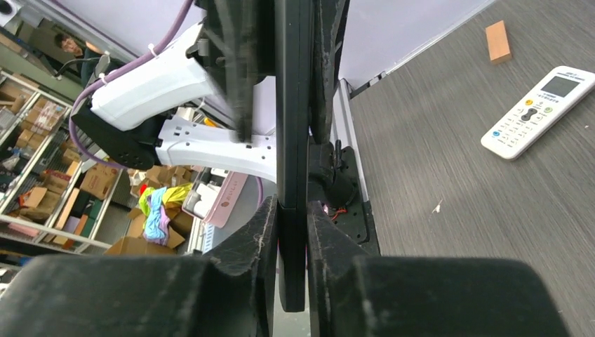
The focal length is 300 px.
(1) From the white remote at (536, 111), how far is the orange block at (499, 41)?
[A] 27.1 cm
[B] 15.6 cm
[C] 47.0 cm
Solution: [B]
(2) please estimate depth for the white remote at (536, 111)
[A] 36.9 cm
[B] 18.2 cm
Solution: [A]
(3) Is pixel (284, 175) nearer the camera than the orange block at (499, 41), or is it the reverse?
[A] pixel (284, 175)
[B] the orange block at (499, 41)
Solution: [A]
(4) Which is nearer in depth, pixel (321, 30) or pixel (118, 173)?
[A] pixel (321, 30)
[B] pixel (118, 173)
Solution: [A]
